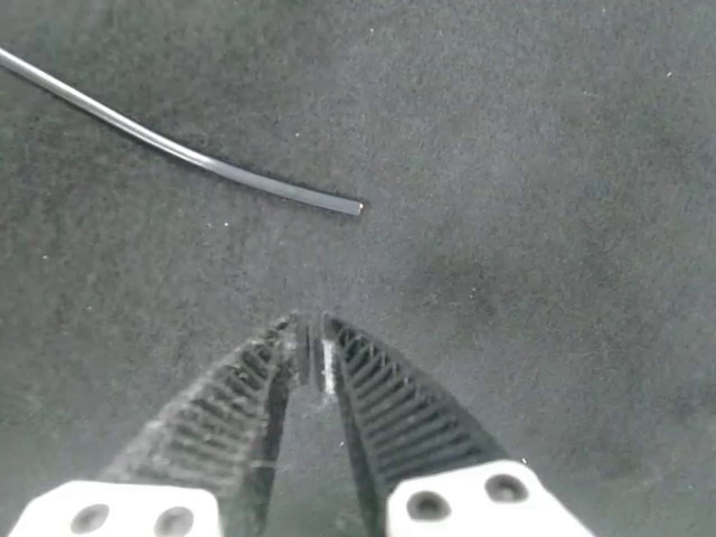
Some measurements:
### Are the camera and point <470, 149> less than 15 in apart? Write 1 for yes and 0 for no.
1

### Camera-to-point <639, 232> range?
8.0 in.

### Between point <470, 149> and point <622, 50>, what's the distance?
2.6 in.

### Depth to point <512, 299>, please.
7.8 in.

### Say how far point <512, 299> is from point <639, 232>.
2.3 in.

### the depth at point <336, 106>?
6.8 in.

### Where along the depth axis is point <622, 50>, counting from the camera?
7.4 in.

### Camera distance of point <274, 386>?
4.1 in.

